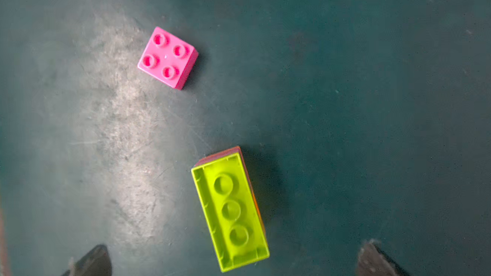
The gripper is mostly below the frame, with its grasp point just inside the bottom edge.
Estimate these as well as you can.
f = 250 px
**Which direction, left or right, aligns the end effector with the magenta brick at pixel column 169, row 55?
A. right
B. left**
B. left

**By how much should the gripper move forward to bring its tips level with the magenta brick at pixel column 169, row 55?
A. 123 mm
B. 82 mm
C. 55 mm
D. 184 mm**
A. 123 mm

